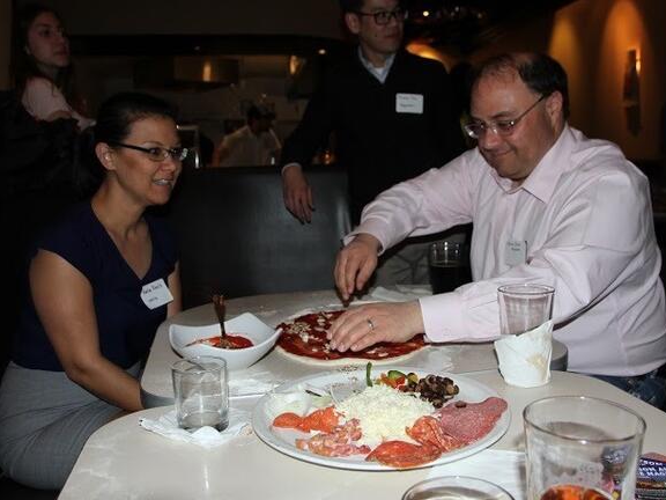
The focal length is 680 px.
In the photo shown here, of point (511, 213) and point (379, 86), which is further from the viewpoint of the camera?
point (379, 86)

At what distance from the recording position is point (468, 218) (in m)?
2.62

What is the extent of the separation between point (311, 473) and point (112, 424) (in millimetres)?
407

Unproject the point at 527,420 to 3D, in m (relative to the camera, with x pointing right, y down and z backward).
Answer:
(0.23, 0.20, -0.79)

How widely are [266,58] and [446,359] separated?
10061 mm

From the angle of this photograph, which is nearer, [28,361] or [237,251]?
[28,361]

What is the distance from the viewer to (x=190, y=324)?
2004mm

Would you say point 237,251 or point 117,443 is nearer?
point 117,443

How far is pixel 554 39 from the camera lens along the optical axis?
1047 centimetres

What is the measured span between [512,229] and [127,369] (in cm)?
130

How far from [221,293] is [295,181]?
620 millimetres

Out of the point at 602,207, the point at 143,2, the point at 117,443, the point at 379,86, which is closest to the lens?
the point at 117,443

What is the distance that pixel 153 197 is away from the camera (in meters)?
2.24

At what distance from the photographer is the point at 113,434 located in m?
1.16

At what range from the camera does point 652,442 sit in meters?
1.06

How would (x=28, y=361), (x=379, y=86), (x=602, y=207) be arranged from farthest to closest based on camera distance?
(x=379, y=86)
(x=28, y=361)
(x=602, y=207)

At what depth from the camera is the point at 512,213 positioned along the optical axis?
2.11 m

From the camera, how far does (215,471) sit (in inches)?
40.3

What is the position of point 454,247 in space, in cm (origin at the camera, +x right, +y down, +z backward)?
(35, -1, -197)

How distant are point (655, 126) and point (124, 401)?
24.3ft

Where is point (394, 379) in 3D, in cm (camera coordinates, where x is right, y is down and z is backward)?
(12, 25, -129)

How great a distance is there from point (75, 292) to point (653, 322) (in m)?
1.61

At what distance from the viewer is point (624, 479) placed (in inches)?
28.9
